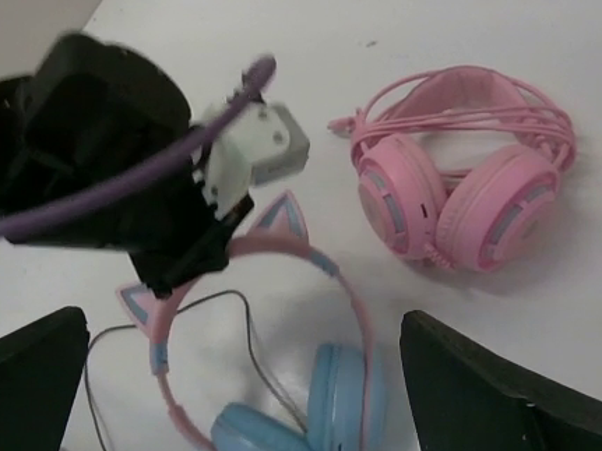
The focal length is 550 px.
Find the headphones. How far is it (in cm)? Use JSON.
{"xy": [471, 218], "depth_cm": 39.1}
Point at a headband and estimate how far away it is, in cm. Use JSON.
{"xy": [280, 232], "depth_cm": 45.1}
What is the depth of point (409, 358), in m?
0.142
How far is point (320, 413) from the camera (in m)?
0.385
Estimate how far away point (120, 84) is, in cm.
25.0
